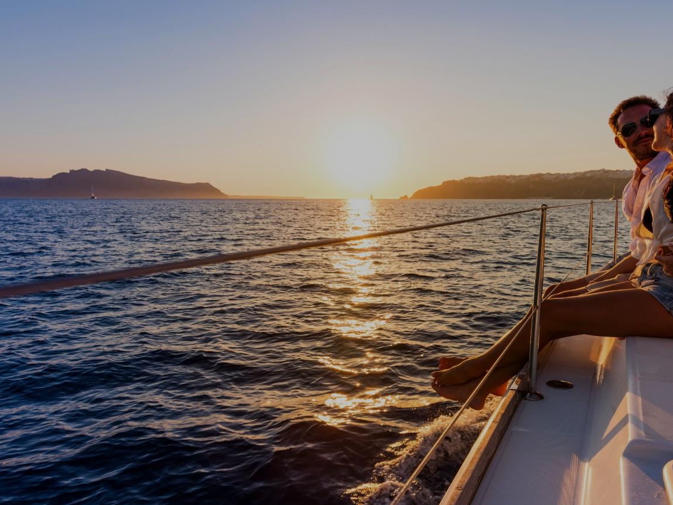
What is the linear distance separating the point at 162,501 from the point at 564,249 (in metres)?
15.5

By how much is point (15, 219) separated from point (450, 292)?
51.5 meters

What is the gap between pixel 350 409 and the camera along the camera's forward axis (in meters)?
4.74

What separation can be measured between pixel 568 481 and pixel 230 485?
9.46ft

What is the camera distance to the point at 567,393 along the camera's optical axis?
1978 mm

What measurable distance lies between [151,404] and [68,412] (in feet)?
2.62

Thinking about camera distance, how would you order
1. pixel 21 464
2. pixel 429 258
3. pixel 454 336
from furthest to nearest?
pixel 429 258 > pixel 454 336 > pixel 21 464

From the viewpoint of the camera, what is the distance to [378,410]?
4658mm

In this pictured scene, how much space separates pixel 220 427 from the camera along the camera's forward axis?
451 centimetres

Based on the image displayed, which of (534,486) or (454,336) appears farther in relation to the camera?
(454,336)

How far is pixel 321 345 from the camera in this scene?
6.79 metres

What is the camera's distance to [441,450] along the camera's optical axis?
11.8ft

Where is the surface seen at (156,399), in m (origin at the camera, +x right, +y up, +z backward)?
(-1.84, -1.51, -5.27)

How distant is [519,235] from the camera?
24142mm

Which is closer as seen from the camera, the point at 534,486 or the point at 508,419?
the point at 534,486

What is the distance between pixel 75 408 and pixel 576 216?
1811 inches

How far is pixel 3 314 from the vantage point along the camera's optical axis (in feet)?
31.8

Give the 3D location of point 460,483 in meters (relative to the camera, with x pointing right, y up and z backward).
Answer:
(0.33, -0.61, -1.33)

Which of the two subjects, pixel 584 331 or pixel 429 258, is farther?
pixel 429 258

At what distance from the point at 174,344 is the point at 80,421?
2257mm

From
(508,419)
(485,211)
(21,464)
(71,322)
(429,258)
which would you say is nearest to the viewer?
(508,419)

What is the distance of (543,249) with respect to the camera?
206 centimetres

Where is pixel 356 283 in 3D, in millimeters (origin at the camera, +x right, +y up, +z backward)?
(464, -743, -11960)
